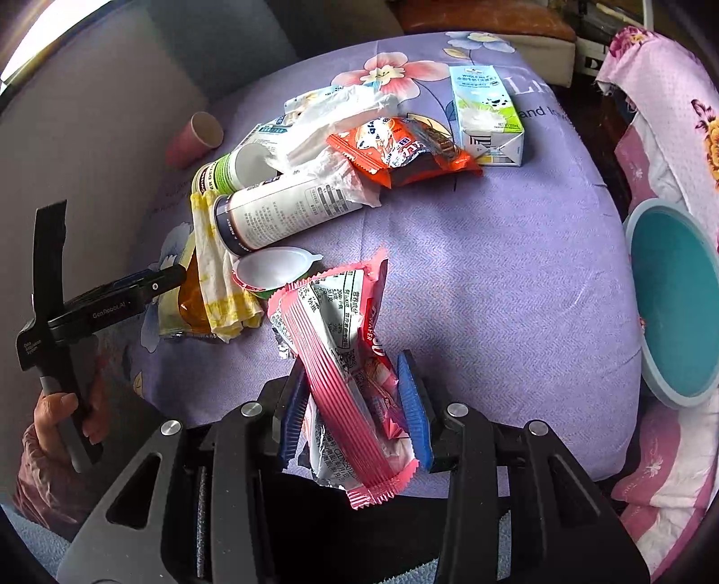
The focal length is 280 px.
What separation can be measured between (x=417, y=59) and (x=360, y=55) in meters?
0.107

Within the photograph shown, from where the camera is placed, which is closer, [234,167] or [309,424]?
[309,424]

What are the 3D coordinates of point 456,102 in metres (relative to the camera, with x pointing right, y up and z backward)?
(0.081, 0.150, -0.175)

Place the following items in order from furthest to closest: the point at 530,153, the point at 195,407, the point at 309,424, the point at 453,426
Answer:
the point at 195,407 > the point at 530,153 > the point at 309,424 > the point at 453,426

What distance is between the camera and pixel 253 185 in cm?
20.0

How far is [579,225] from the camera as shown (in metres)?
0.145

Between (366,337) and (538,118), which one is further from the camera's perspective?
(538,118)

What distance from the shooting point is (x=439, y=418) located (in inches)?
2.90

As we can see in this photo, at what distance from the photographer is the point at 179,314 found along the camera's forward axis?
20.9cm

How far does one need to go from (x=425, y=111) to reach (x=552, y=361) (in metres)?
0.244

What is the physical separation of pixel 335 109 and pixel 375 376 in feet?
0.776

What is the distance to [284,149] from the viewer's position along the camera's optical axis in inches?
7.53

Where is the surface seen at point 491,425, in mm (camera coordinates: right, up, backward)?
(39, -39, -66)

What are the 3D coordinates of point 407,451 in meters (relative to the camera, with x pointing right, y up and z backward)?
(0.021, -0.064, -0.094)

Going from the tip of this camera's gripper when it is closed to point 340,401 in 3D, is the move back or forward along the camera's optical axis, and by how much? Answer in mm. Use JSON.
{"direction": "back", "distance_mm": 31}

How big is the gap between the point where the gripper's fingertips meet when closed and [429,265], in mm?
84

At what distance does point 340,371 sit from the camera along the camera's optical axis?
101mm

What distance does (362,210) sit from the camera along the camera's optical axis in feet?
0.684

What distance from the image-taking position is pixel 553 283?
0.465 feet

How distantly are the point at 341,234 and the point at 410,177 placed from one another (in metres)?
0.070

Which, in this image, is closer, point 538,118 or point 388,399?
point 388,399

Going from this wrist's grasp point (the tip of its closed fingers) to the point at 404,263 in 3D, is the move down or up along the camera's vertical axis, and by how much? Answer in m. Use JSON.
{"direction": "up", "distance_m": 0.054}

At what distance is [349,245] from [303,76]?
0.365m

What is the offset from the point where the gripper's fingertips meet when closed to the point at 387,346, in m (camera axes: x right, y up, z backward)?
(0.018, 0.002, -0.037)

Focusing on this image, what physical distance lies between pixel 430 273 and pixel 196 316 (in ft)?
0.628

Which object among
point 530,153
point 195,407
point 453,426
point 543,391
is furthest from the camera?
point 195,407

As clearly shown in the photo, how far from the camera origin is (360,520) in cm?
13.1
